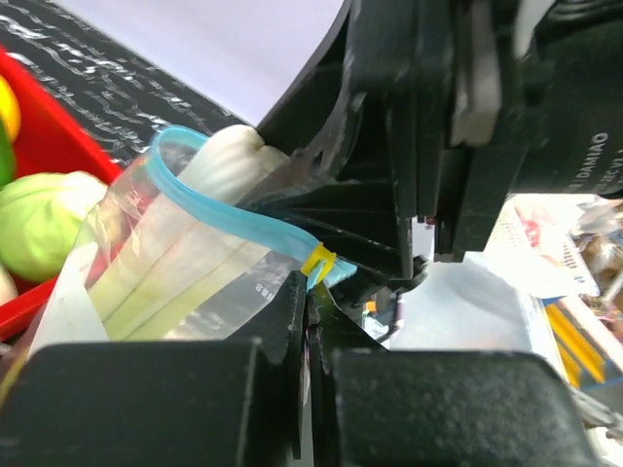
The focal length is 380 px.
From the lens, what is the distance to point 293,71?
64.6 centimetres

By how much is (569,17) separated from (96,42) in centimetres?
66.3

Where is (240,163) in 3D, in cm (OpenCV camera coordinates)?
(-3.0, -3.1, 15.8)

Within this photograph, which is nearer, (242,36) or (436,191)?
(436,191)

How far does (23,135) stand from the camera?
38.7 centimetres

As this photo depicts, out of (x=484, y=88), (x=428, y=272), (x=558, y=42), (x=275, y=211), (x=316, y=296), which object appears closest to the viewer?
(x=484, y=88)

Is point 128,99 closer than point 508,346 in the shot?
Yes

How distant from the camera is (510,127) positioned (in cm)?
6.5

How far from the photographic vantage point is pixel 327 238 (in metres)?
0.15

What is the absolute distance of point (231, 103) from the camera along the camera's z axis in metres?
0.66

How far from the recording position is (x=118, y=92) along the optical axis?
1.738 ft

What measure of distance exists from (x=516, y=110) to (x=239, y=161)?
0.12 metres

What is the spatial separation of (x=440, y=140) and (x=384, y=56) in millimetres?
19

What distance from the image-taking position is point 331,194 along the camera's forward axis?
0.13 meters

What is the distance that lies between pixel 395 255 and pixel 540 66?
86 mm

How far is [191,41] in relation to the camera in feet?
2.07

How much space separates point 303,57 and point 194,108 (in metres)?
0.20

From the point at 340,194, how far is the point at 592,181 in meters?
0.07

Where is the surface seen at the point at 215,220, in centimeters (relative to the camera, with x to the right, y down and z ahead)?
(-3.9, -0.7, 15.1)

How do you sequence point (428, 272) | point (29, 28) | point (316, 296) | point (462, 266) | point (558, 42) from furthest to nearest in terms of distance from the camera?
1. point (462, 266)
2. point (428, 272)
3. point (29, 28)
4. point (316, 296)
5. point (558, 42)

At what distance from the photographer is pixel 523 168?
0.316ft

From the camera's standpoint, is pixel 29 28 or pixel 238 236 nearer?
pixel 238 236

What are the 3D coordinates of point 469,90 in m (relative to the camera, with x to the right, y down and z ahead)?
(0.025, -0.024, 0.061)
